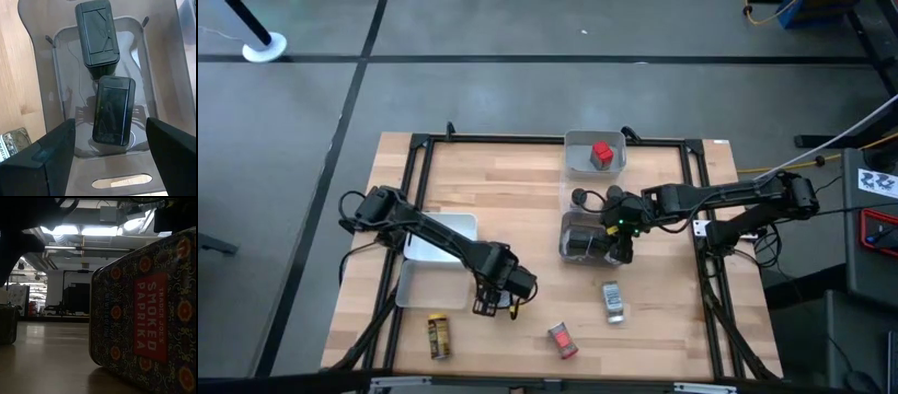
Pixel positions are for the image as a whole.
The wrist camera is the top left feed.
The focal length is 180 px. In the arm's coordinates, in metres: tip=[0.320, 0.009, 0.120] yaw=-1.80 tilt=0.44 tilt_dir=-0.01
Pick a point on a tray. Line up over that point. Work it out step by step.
Tray: pixel (158, 65)
Where the gripper would land: (108, 124)
Offset right in the picture ≈ 0.063 m
Offset up in the picture ≈ 0.071 m
Picture right, in the arm's axes = (cos(yaw), sin(yaw)) = (cos(-1.80), sin(-1.80)) = (-0.227, -0.974)
Picture up, in the arm's axes = (-sin(yaw), cos(yaw)) = (0.974, -0.227)
Move = offset right × picture right + offset up × picture up = 0.063 × (-0.227, -0.974) + 0.071 × (0.974, -0.227) = (0.055, -0.077) m
New position = tip + move = (0.320, 0.009) + (0.055, -0.077) = (0.375, -0.068) m
Distance to move = √(0.055² + (-0.077)²) = 0.095 m
Lined up to begin with (within 0.02 m)? 0.095 ≥ 0.02, so no
